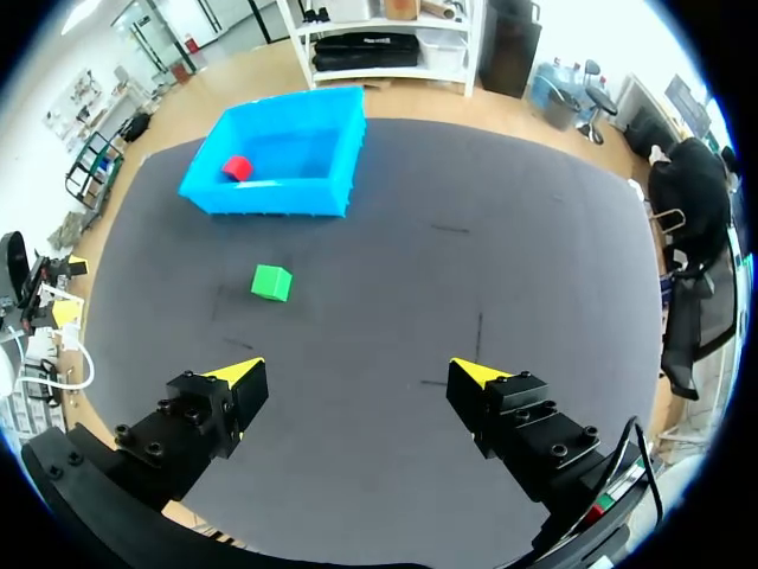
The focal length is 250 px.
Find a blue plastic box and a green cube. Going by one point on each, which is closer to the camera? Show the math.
Blue plastic box: at (301, 139), depth: about 33.2 cm
Green cube: at (272, 281), depth: about 24.2 cm
Comparison: 24.2 < 33.2
Closer to the camera: green cube
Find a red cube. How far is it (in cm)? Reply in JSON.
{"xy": [238, 166], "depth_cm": 29.8}
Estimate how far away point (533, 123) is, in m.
1.13
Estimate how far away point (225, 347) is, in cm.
25.9
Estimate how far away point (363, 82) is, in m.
1.34
